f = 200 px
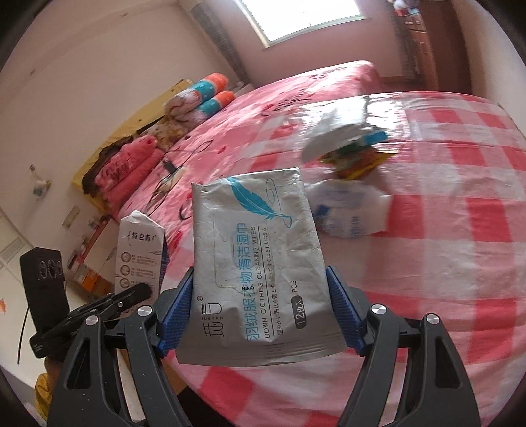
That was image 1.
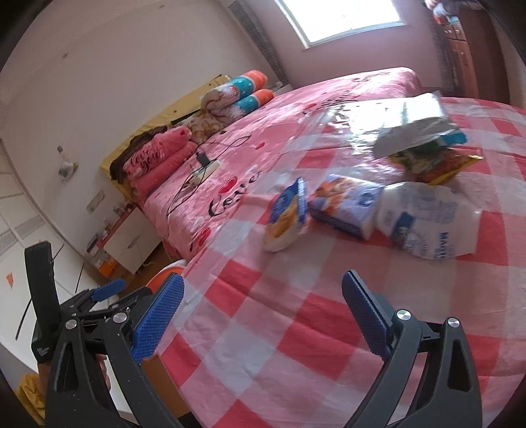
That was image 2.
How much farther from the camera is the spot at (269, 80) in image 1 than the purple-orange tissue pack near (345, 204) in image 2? 2.233m
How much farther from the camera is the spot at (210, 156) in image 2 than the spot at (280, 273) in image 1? 1.071m
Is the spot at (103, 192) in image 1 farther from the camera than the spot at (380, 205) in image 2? yep
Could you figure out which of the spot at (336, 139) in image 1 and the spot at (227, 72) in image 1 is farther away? the spot at (227, 72) in image 1
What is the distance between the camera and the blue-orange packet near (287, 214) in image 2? approx. 0.191m
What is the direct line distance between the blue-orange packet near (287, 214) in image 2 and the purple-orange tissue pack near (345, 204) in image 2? approx. 0.055m
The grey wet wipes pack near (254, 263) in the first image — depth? approx. 0.107m
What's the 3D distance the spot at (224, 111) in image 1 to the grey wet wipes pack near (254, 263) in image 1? approx. 1.792m
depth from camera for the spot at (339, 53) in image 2 approx. 1.732m
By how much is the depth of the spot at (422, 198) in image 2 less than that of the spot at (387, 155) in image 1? 0.060m
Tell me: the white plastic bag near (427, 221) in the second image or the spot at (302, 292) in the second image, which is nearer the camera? the white plastic bag near (427, 221) in the second image
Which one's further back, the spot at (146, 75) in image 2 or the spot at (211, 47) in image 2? the spot at (211, 47) in image 2
